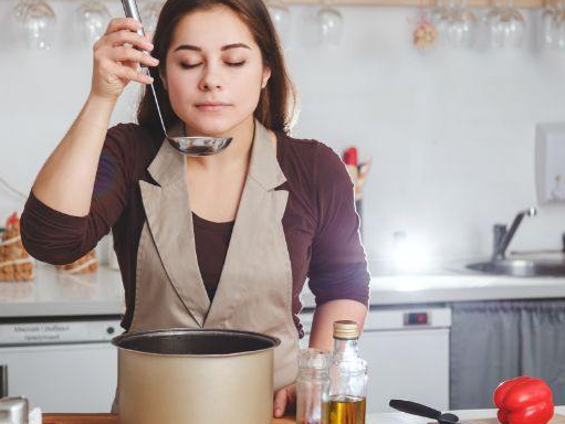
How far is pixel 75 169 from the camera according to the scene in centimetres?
167

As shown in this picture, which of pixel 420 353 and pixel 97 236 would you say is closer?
pixel 97 236

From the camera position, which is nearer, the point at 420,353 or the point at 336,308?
the point at 336,308

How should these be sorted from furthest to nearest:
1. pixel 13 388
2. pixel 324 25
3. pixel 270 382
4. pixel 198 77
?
pixel 324 25 → pixel 13 388 → pixel 198 77 → pixel 270 382

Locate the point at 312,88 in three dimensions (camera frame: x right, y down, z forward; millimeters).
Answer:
(105, -434, 3799)

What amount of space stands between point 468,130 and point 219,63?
2251mm

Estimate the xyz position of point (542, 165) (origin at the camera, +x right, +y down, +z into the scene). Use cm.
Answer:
(95, -17, 400)

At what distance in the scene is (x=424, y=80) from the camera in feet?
12.8

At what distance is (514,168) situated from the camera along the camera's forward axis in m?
4.01

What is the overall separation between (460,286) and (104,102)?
5.94ft

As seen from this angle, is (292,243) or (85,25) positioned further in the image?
(85,25)

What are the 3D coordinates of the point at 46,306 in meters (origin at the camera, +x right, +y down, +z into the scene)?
(-0.63, 0.25, 2.89)

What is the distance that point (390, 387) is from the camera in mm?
3196

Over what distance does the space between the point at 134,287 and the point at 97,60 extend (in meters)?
0.50

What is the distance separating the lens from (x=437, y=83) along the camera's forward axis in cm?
392

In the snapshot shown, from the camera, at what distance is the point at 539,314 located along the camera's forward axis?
3317mm

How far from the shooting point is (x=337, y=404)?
1569 mm

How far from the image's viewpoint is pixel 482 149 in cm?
398

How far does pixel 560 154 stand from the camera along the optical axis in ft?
13.1

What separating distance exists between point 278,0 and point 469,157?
1.02 meters

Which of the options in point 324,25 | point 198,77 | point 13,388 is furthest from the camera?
point 324,25

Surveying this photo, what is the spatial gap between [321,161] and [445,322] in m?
1.32

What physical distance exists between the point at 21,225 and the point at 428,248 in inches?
94.2
